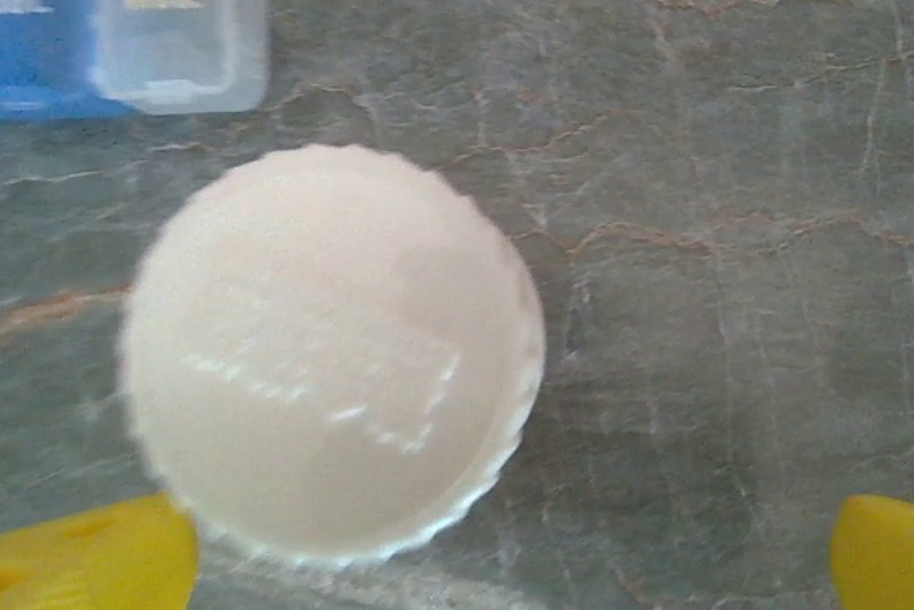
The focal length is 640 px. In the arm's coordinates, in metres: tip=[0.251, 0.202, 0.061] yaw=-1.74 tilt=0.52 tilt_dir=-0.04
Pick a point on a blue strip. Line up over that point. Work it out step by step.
Blue strip: pixel (41, 47)
Going straight down, the gripper lands at: (527, 459)
Offset right in the image ≈ -0.097 m
Offset up in the image ≈ 0.085 m
Image right, in the arm's axes = (cos(yaw), sin(yaw)) = (cos(-1.74), sin(-1.74)) = (-0.168, -0.986)
Image up, in the arm's axes = (-sin(yaw), cos(yaw)) = (0.986, -0.168)
Move = offset right · image right + offset up · image up = -0.097 · (-0.168, -0.986) + 0.085 · (0.986, -0.168) = (0.100, 0.081) m
Target = tip + move = (0.251, 0.202) + (0.100, 0.081) = (0.351, 0.283) m
Length of the move = √(0.100² + 0.081²) = 0.129 m
Lined up before moving (within 0.02 m)? 0.129 ≥ 0.02, so no
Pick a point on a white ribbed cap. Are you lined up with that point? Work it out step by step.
White ribbed cap: pixel (336, 351)
Going straight down, the gripper lands at: (527, 459)
Offset right in the image ≈ -0.015 m
Offset up in the image ≈ 0.027 m
Image right, in the arm's axes = (cos(yaw), sin(yaw)) = (cos(-1.74), sin(-1.74)) = (-0.168, -0.986)
Image up, in the arm's axes = (-sin(yaw), cos(yaw)) = (0.986, -0.168)
Move = offset right · image right + offset up · image up = -0.015 · (-0.168, -0.986) + 0.027 · (0.986, -0.168) = (0.029, 0.010) m
Target = tip + move = (0.251, 0.202) + (0.029, 0.010) = (0.280, 0.212) m
Length of the move = √(0.029² + 0.010²) = 0.031 m
Lined up (within 0.02 m)? 0.031 ≥ 0.02, so no
